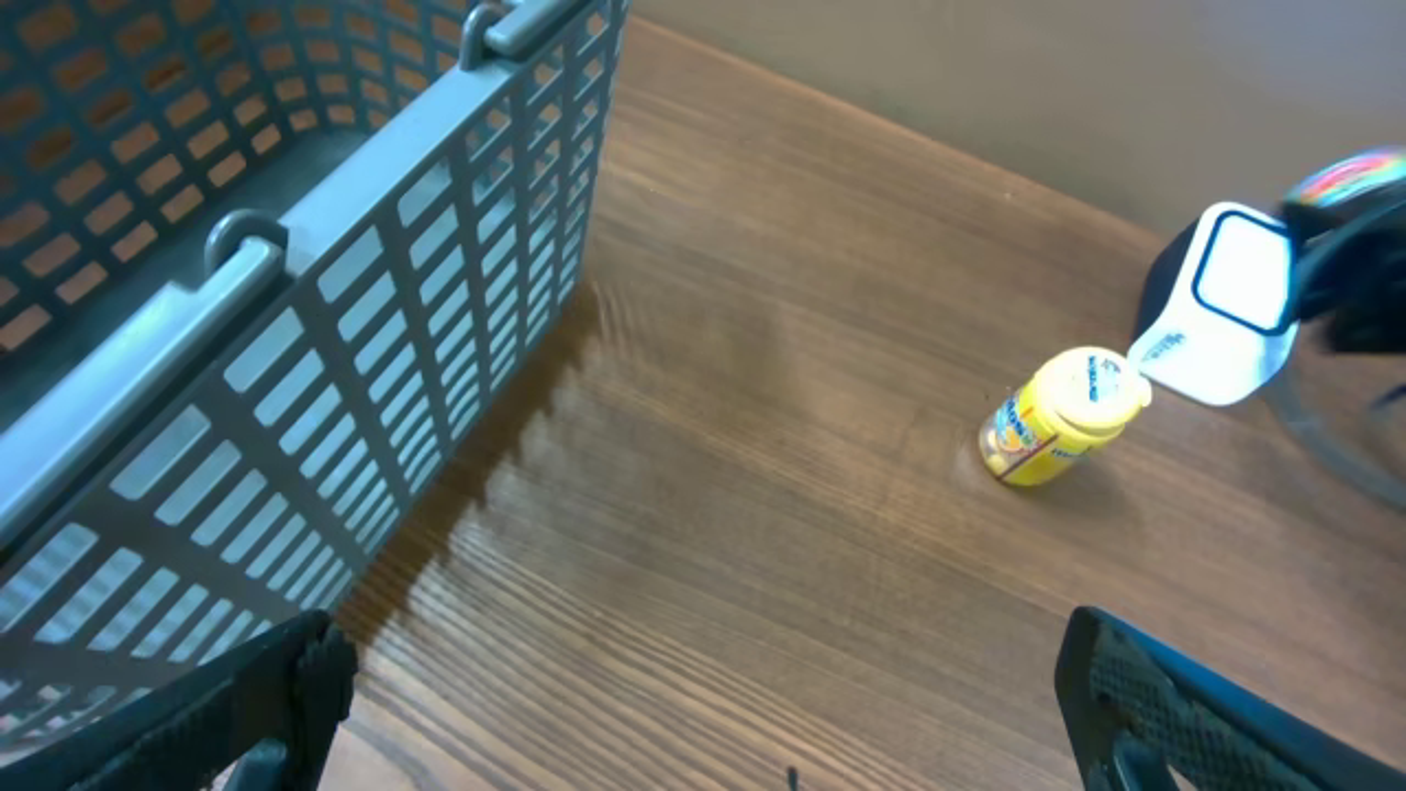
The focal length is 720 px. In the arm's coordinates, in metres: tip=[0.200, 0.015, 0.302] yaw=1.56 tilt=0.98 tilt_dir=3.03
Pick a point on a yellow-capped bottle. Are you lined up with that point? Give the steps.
Yellow-capped bottle: at (1086, 394)
Where the gripper would land, going straight down: (611, 763)
Offset right in the picture ~ 0.252 m
Offset up in the picture ~ 0.186 m
Picture right, in the arm's axes = (cos(yaw), sin(yaw)) = (cos(1.56), sin(1.56)) = (0.011, 1.000)
Picture up, in the arm's axes = (-sin(yaw), cos(yaw)) = (-1.000, 0.011)
Move = offset right * picture right + offset up * picture up = 0.252 * (0.011, 1.000) + 0.186 * (-1.000, 0.011) = (-0.183, 0.254) m
New position = tip + move = (0.200, 0.015) + (-0.183, 0.254) = (0.017, 0.269) m
Length of the move = sqrt((-0.183)**2 + 0.254**2) = 0.313 m
Lined up (within 0.02 m)? 0.313 >= 0.02, so no
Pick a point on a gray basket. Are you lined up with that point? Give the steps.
Gray basket: at (295, 209)
Where the gripper would land, going straight down: (611, 763)
Offset right in the picture ~ -0.097 m
Offset up in the picture ~ 0.111 m
Picture right, in the arm's axes = (cos(yaw), sin(yaw)) = (cos(1.56), sin(1.56)) = (0.011, 1.000)
Picture up, in the arm's axes = (-sin(yaw), cos(yaw)) = (-1.000, 0.011)
Move = offset right * picture right + offset up * picture up = -0.097 * (0.011, 1.000) + 0.111 * (-1.000, 0.011) = (-0.112, -0.096) m
New position = tip + move = (0.200, 0.015) + (-0.112, -0.096) = (0.088, -0.081) m
Length of the move = sqrt((-0.112)**2 + (-0.096)**2) = 0.148 m
Lined up (within 0.02 m)? 0.148 >= 0.02, so no
